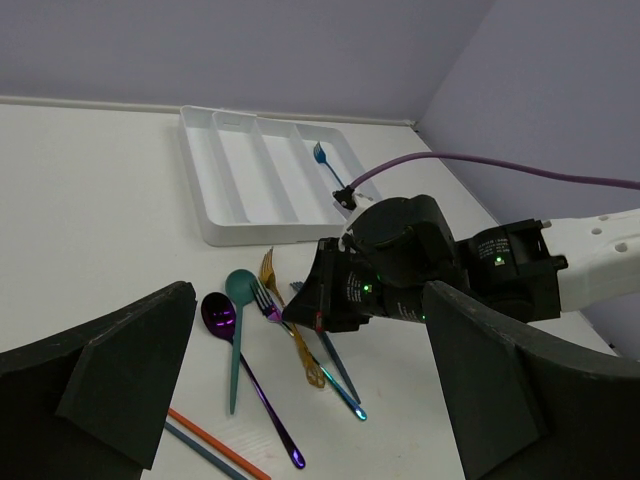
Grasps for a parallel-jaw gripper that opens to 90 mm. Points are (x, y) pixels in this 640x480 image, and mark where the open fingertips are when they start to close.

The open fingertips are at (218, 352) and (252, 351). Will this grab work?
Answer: Yes

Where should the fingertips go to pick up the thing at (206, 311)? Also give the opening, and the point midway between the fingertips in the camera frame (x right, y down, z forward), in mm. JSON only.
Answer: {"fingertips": [[219, 352], [251, 344]], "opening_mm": 38, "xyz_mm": [-97, 115, 436]}

